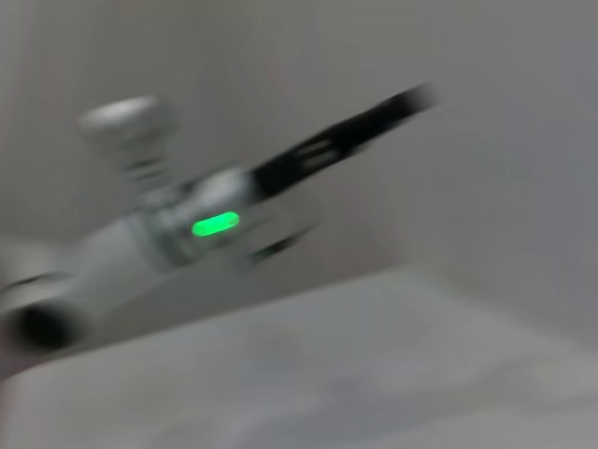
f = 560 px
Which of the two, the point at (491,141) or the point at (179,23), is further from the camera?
In terms of distance to the camera, between the point at (491,141) and the point at (179,23) the larger belongs to the point at (179,23).
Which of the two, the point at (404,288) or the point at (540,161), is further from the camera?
In terms of distance to the camera, between the point at (404,288) and the point at (540,161) the larger belongs to the point at (404,288).
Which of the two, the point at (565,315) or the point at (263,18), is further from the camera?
In terms of distance to the camera, between the point at (565,315) and the point at (263,18) the larger belongs to the point at (263,18).
